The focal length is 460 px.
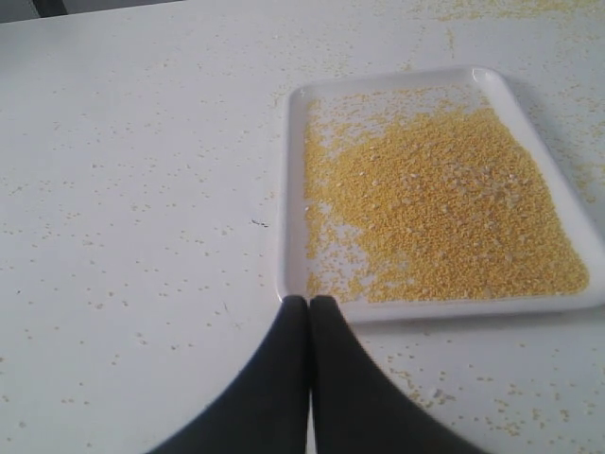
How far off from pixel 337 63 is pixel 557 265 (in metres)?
0.30

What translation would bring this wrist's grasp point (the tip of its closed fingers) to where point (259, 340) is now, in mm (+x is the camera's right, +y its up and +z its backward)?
(-25, -44, -144)

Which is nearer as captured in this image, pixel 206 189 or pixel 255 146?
pixel 206 189

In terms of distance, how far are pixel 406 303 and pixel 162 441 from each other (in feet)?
0.48

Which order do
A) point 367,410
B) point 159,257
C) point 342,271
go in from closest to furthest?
point 367,410
point 342,271
point 159,257

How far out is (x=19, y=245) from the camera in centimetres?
33.7

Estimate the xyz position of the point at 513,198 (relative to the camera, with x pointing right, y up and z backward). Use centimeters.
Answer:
(14.3, 0.5, -31.4)

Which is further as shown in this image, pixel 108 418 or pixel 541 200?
pixel 541 200

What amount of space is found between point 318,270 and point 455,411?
0.11 meters

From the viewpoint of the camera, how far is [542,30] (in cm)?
48.5

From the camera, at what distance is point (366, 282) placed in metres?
0.28

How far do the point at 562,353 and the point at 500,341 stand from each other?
1.18 inches

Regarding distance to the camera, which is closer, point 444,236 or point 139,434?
point 139,434

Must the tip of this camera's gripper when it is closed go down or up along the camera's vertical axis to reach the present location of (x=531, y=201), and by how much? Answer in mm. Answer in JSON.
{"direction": "up", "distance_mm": 35}

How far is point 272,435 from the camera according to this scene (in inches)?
2.46

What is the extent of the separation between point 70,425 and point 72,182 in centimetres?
20.7

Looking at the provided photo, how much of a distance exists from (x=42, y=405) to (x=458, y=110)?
36.0 centimetres

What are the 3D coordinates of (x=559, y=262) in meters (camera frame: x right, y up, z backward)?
(0.151, -0.033, -0.276)

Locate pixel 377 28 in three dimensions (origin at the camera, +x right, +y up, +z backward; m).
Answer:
(0.087, 0.201, -0.531)

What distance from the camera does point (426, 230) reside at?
0.30 metres

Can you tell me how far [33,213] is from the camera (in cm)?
36.1

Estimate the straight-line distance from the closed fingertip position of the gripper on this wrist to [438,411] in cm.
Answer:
14.3

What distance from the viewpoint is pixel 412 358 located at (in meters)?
0.25

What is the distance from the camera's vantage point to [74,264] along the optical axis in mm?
319

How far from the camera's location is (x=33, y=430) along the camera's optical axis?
0.790 feet

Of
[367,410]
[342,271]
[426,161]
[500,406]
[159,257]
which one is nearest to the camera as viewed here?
[367,410]

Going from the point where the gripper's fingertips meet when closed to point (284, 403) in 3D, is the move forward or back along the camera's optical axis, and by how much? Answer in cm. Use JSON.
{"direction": "back", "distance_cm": 4.8}
